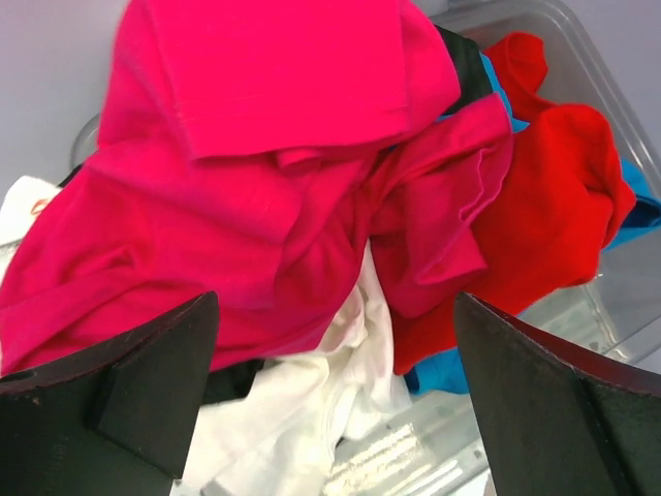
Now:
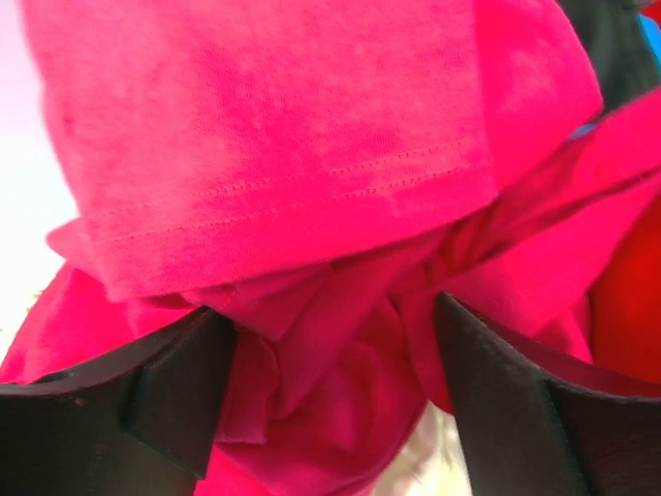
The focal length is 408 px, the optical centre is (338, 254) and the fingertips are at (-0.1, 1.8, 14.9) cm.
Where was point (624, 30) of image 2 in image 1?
[471, 59]
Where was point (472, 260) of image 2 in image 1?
[383, 195]
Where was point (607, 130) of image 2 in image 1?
[465, 114]
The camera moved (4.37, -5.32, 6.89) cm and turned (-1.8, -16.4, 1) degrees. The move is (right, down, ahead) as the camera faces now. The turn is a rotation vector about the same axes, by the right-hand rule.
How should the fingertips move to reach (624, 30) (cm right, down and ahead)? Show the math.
Match in image 1: (471, 59)
Lens distortion: small, but the point shifts too little to triangulate reliably
Estimated depth ≈ 19.9 cm
Right of the camera ≈ 14.1 cm
Down from the camera ≈ -11.1 cm
Offset = (right, down, depth) − fingertips = (14.1, -11.1, 19.9) − (-0.1, 1.8, 14.9) = (14.2, -12.9, 5.0) cm
Between the fingers? no
